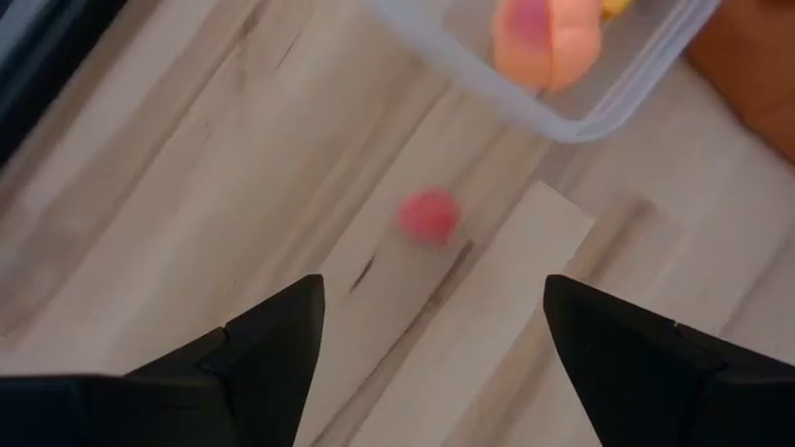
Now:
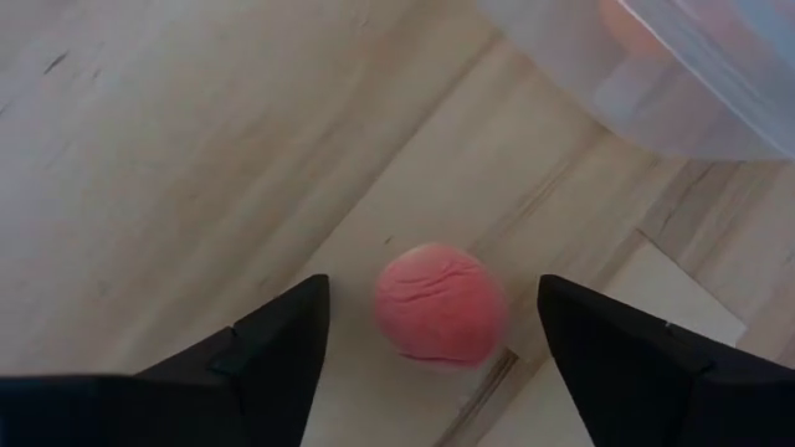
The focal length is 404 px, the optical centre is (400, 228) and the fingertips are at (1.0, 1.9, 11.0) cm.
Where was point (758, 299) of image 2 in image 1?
[601, 203]
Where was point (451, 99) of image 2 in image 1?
[430, 119]
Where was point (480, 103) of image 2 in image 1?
[444, 119]
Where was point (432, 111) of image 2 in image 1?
[422, 127]
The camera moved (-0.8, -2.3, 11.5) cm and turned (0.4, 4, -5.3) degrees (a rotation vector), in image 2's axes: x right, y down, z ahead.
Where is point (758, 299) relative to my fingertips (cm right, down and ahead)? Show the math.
In image 1: (601, 203)
Lens distortion: small
Without the rotation = (601, 203) rotated by (-0.4, -4, 5.3) degrees = (568, 223)
Parallax in x = 568 - 758 = -190 px
Pixels from centre = 568 - 400 = 168 px
Depth = (focal length × move right - pixels from centre × move ahead) / parallax = (404 × (-0.8) - 168 × 11.5) / (-190) = (-323.2 - 1932) / (-190) = -2255.2 / (-190) = 11.9 cm
Right of the camera = (x - centre x) × depth / focal length = (758 - 400) × 11.9 / 404 = 10.5 cm
Down from the camera = (y - centre y) × depth / focal length = (299 - 228) × 11.9 / 404 = 2.1 cm
From the fingertips = (right, down, depth) - fingertips = (10.5, 2.1, 11.9) - (1.0, 1.9, 11.0) = (9.5, 0.2, 0.9) cm
Between the fingers? no
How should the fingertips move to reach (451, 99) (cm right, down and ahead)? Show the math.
In image 1: (430, 119)
Lens distortion: small
Without the rotation = (430, 119) rotated by (-0.4, -4, 5.3) degrees = (411, 124)
Parallax in x = 411 - 451 = -40 px
Pixels from centre = 411 - 400 = 11 px
Depth = (focal length × move right - pixels from centre × move ahead) / parallax = (404 × (-0.8) - 11 × 11.5) / (-40) = (-323.2 - 126.5) / (-40) = -449.7 / (-40) = 11.2 cm
Right of the camera = (x - centre x) × depth / focal length = (451 - 400) × 11.2 / 404 = 1.4 cm
Down from the camera = (y - centre y) × depth / focal length = (99 - 228) × 11.2 / 404 = -3.6 cm
From the fingertips = (right, down, depth) - fingertips = (1.4, -3.6, 11.2) - (1.0, 1.9, 11.0) = (0.4, -5.5, 0.2) cm
Between the fingers? no
